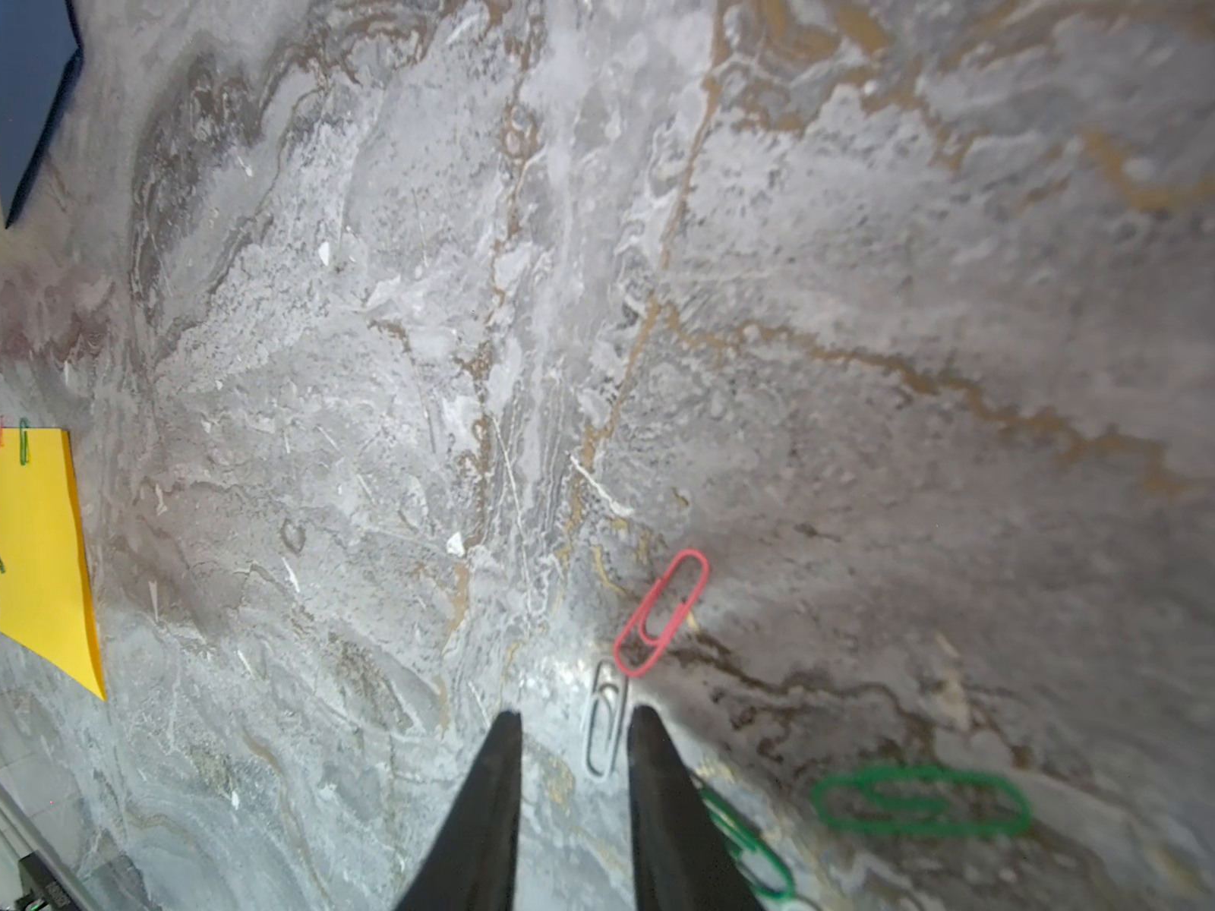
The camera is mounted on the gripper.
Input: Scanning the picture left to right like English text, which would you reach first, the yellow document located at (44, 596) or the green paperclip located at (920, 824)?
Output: the yellow document
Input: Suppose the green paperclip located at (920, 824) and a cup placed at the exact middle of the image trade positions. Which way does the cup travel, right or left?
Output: right
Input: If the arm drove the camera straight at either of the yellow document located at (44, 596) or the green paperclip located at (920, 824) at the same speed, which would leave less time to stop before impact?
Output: the green paperclip
